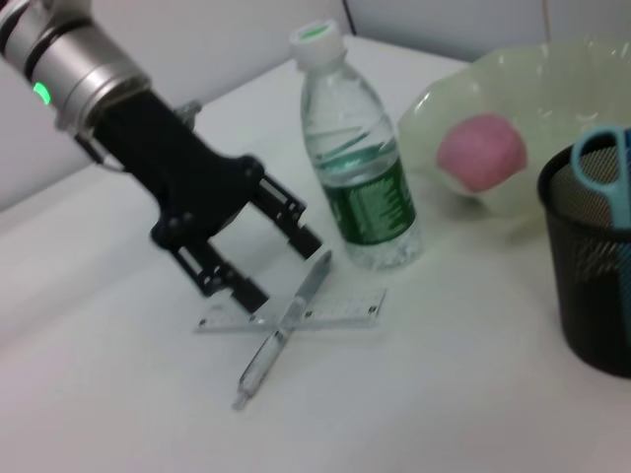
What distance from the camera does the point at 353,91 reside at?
37.2 centimetres

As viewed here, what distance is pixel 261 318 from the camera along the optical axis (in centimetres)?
42.9

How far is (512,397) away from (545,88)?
304 millimetres

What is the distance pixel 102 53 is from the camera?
350mm

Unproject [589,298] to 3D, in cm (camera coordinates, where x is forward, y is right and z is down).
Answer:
(29.4, 13.0, 2.9)

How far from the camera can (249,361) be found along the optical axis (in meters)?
0.412

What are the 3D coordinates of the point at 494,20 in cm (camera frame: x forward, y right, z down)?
(62.5, 17.9, -22.6)

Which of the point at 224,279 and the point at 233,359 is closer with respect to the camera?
the point at 224,279

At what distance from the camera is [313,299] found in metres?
0.439

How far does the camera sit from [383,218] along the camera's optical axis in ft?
1.347

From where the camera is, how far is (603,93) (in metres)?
0.490

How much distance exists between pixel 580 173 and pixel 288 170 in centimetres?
35.0

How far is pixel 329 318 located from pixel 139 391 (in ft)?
0.482

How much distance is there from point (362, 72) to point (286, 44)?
17.0 centimetres

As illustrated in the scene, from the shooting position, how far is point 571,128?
0.504 meters

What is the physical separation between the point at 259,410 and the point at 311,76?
0.210 metres

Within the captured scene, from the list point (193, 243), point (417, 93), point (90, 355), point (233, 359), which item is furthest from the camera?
point (417, 93)

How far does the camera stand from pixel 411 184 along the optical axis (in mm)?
521

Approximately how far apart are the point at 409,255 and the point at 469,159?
0.271ft

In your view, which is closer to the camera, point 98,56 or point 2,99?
point 98,56

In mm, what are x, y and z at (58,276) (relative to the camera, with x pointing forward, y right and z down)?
(589, -258, 38)

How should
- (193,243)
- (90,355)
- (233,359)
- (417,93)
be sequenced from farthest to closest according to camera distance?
(417,93)
(90,355)
(233,359)
(193,243)

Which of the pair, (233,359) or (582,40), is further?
(582,40)
